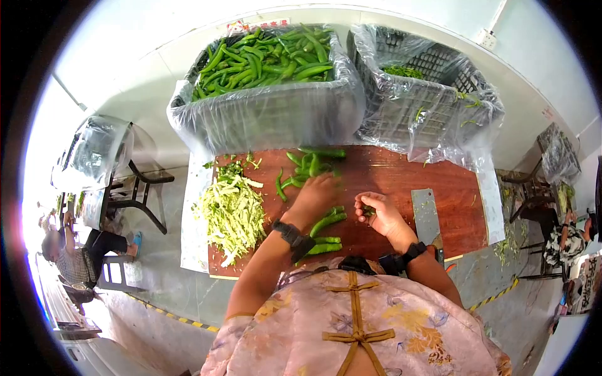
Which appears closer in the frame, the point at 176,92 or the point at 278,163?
the point at 176,92

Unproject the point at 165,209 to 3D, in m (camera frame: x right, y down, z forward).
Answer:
(-1.230, 0.087, 1.193)

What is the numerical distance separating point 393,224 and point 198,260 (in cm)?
55.6

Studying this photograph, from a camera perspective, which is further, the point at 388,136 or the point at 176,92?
the point at 388,136

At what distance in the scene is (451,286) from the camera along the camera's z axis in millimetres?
290

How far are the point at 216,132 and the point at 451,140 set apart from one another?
2.450ft

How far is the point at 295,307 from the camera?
22.9 cm

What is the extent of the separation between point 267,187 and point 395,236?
0.376 metres

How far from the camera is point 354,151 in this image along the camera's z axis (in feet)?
1.926

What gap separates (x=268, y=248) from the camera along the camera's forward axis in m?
0.352

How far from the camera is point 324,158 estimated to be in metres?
0.571

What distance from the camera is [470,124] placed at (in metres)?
0.450

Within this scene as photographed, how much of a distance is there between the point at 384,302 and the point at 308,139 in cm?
45.5

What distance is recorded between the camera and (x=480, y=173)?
56.3cm

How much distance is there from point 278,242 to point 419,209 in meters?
0.433

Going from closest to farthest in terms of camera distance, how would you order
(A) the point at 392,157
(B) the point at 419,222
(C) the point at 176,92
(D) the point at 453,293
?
(D) the point at 453,293 < (C) the point at 176,92 < (B) the point at 419,222 < (A) the point at 392,157

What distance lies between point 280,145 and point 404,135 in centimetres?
41.2

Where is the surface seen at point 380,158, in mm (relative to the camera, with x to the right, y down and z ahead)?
(200, -132, 589)

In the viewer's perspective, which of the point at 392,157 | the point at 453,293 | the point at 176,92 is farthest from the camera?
the point at 392,157

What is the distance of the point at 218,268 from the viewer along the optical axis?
1.593 ft

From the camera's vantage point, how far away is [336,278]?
31.3cm

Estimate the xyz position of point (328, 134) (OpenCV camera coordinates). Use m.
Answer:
(0.028, -0.179, 0.512)

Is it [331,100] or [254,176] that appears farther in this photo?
[254,176]
